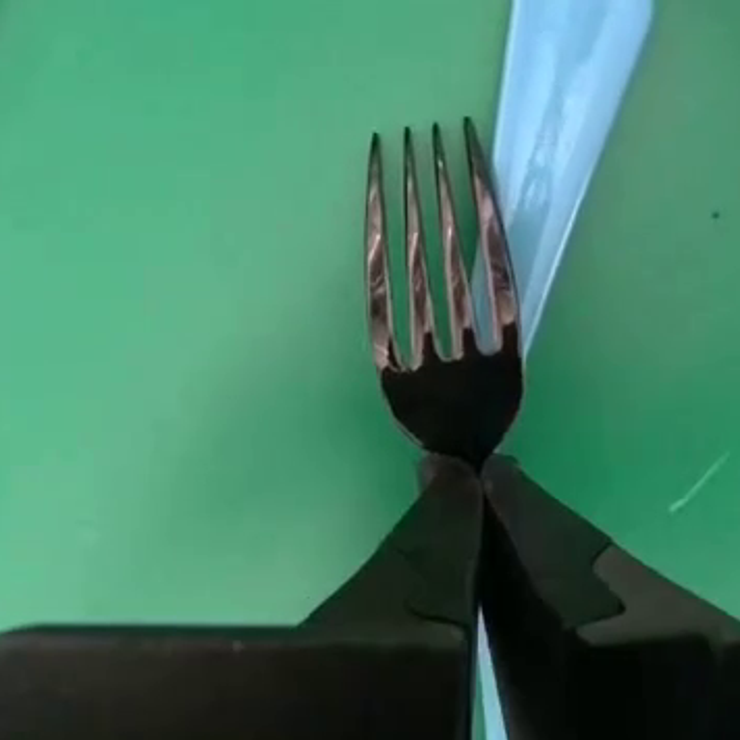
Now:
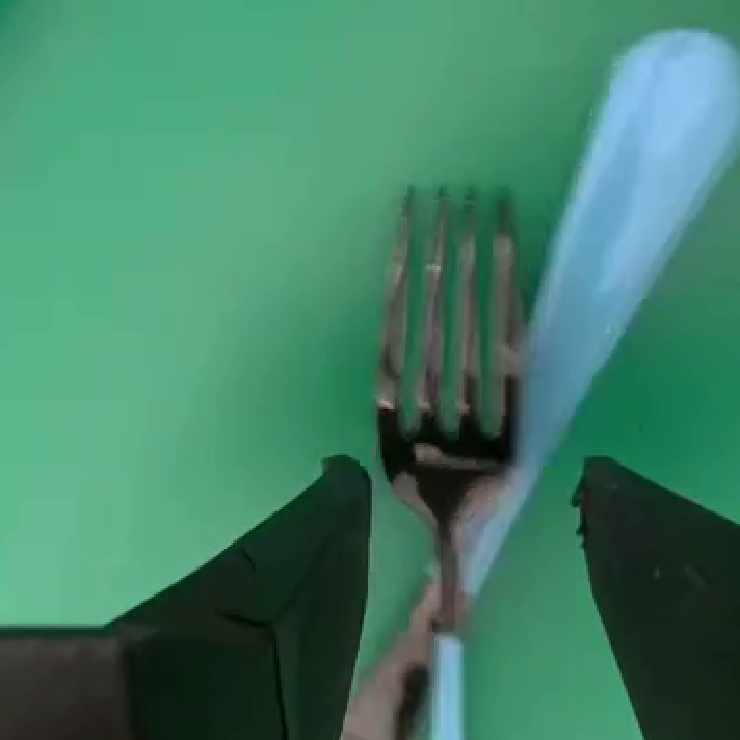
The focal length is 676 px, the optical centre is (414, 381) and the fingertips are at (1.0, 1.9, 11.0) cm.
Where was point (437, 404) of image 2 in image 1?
[434, 335]
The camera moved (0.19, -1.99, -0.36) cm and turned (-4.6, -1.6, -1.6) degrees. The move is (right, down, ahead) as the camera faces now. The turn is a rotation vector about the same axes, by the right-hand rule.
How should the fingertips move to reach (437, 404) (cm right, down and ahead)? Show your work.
Match in image 1: (434, 335)
Lens distortion: small
With the camera's turn undone = (434, 335) rotated by (4.6, 1.6, 1.6) degrees = (455, 281)
Parallax in y = 281 − 404 = -123 px
Pixels from centre = 281 − 381 = -100 px
Depth = (focal length × move down − pixels from centre × move ahead) ÷ parallax = (676 × (-1.99) − (-100) × (-0.36)) ÷ (-123) = (-1345.24 − 36) ÷ (-123) = -1381.24 ÷ (-123) = 11.2 cm
Right of the camera = (x − centre x) × depth ÷ focal length = (437 − 414) × 11.2 ÷ 676 = 0.4 cm
Down from the camera = (y − centre y) × depth ÷ focal length = (404 − 381) × 11.2 ÷ 676 = 0.4 cm
From the fingertips = (right, down, depth) − fingertips = (0.4, 0.4, 11.2) − (1.0, 1.9, 11.0) = (-0.6, -1.5, 0.2) cm
Is that point where the fingertips would close? maybe
